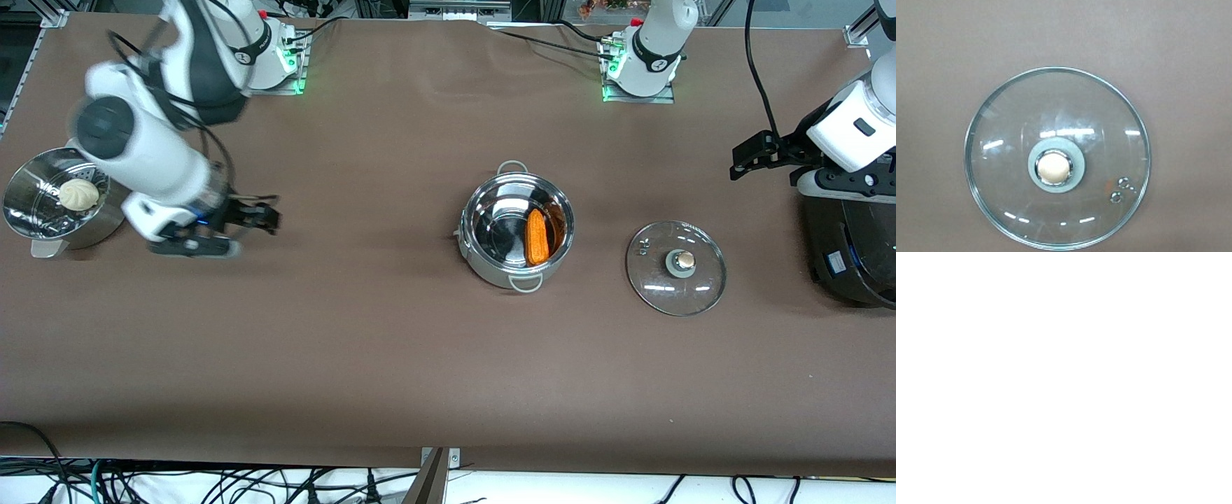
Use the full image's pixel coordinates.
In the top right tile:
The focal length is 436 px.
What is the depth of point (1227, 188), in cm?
57.9
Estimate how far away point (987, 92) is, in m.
0.548
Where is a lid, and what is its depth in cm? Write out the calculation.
Pixel: (1057, 158)
Endpoints: (992, 94), (1123, 224)
Size in pixels = sqrt((1123 - 992)^2 + (224 - 94)^2) = 185 px
Physical size: about 23.8 cm
Distance = focal length * physical size / size in pixels = 436 * 23.8 / 185 = 56.1 cm
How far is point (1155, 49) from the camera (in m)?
0.546
